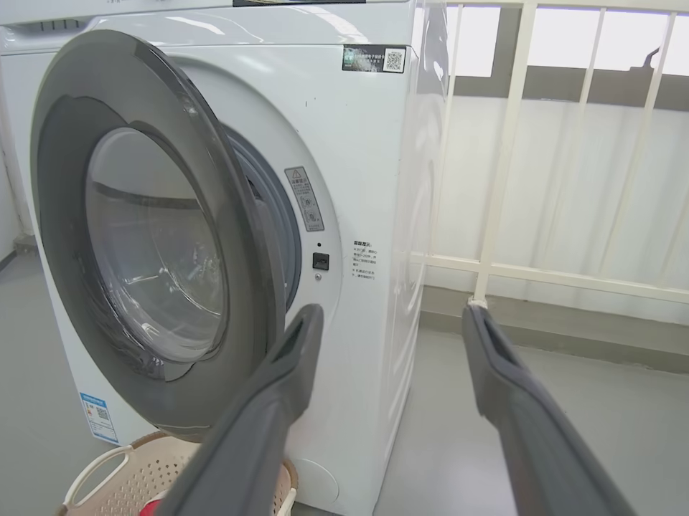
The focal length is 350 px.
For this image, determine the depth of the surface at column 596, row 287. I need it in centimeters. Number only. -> 108.1
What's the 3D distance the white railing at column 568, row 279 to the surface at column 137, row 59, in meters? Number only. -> 1.227
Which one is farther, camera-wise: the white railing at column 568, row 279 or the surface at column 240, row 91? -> white railing at column 568, row 279
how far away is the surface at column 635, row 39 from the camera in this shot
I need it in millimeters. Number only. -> 903
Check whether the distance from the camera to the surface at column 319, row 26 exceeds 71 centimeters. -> no
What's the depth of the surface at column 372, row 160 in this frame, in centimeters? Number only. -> 38.3
